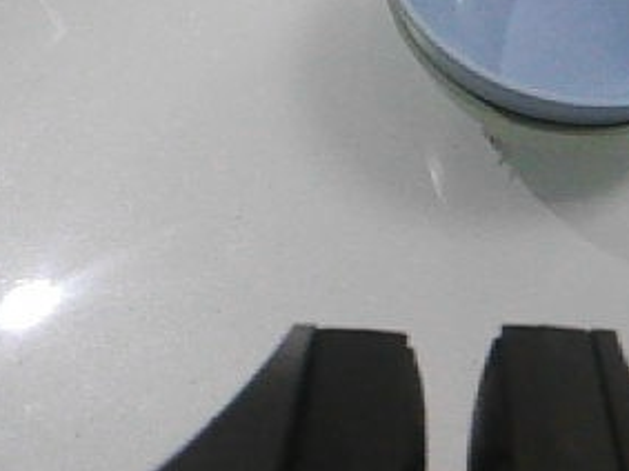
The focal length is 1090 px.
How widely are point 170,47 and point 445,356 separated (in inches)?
6.37

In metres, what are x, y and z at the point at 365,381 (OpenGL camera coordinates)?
(0.005, -0.014, -0.106)

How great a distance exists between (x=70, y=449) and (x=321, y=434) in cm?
28.5

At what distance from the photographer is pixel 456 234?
36.7 cm

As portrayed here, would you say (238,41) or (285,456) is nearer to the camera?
(285,456)

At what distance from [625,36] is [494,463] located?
300 mm

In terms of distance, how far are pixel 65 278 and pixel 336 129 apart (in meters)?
0.11

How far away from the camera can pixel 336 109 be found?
0.40 meters

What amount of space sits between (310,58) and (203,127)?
4.7 cm

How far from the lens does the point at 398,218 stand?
0.37 meters

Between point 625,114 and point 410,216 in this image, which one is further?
point 410,216

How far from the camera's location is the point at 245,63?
41.1 centimetres

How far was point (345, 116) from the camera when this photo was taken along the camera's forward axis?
0.39 m

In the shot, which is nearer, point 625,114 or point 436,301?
point 625,114

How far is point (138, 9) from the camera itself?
0.43m

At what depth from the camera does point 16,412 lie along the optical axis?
0.38 meters

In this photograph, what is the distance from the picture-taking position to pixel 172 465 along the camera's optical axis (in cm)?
8.9

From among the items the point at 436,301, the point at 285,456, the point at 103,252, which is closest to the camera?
the point at 285,456

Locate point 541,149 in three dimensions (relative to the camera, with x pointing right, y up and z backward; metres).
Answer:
(0.079, 0.030, -0.373)

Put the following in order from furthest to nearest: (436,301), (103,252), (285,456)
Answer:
(103,252)
(436,301)
(285,456)

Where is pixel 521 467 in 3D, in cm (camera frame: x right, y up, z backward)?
(1.7, -1.9, -8.9)

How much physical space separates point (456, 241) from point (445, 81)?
0.211ft

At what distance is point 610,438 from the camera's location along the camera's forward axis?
9.3 cm
